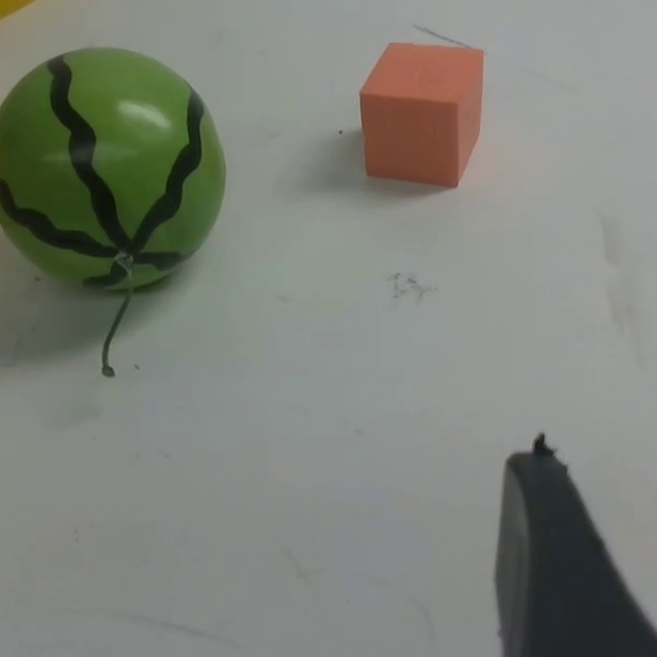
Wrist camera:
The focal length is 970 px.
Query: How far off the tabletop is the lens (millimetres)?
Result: 226
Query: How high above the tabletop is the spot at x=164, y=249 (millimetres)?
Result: 26
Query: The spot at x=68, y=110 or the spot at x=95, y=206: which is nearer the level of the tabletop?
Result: spot at x=95, y=206
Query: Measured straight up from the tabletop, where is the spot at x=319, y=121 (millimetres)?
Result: 0
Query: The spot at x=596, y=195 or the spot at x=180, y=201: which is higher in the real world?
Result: spot at x=180, y=201
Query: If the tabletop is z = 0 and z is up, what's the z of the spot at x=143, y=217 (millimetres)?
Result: 42
